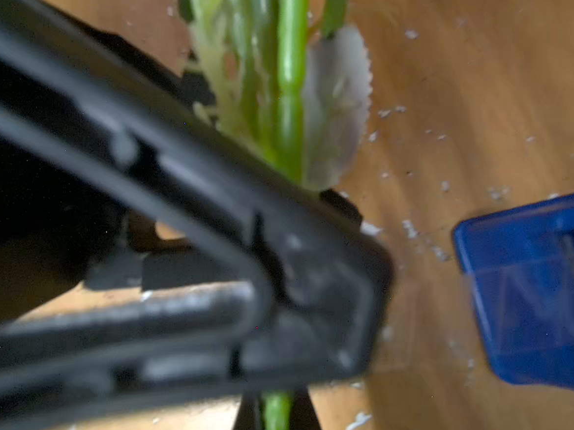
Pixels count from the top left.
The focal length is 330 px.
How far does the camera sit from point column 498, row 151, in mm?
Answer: 159 millimetres
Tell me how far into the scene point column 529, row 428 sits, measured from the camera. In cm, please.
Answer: 13.7 centimetres
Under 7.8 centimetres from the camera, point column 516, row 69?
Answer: No
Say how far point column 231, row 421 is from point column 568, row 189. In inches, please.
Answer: 7.1 inches
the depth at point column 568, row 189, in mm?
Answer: 152 millimetres
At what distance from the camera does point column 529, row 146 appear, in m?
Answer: 0.157 metres
